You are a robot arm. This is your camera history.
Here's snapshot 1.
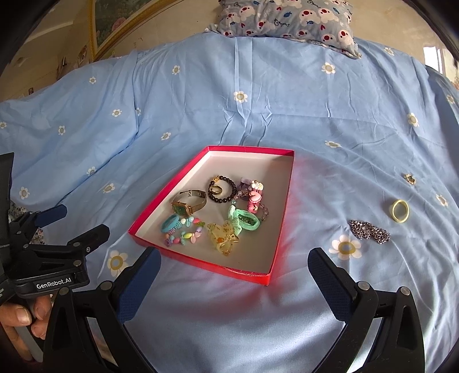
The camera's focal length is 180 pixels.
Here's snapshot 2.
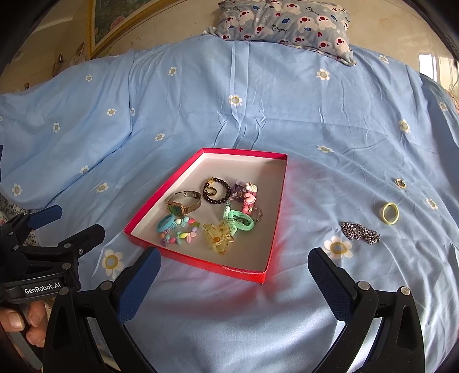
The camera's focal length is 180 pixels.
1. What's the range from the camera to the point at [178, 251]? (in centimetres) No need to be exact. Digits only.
23
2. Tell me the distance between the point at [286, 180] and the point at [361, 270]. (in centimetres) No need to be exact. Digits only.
22
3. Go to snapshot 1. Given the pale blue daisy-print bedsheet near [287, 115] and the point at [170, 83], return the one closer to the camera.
pale blue daisy-print bedsheet near [287, 115]
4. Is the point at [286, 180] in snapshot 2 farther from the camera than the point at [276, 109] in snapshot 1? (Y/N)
N
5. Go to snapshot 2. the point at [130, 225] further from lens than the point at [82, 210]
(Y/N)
N
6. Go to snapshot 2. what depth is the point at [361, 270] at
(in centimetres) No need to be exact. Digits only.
16
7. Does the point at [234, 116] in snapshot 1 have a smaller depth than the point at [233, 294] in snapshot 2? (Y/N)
N
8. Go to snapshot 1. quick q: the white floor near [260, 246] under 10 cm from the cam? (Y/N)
N
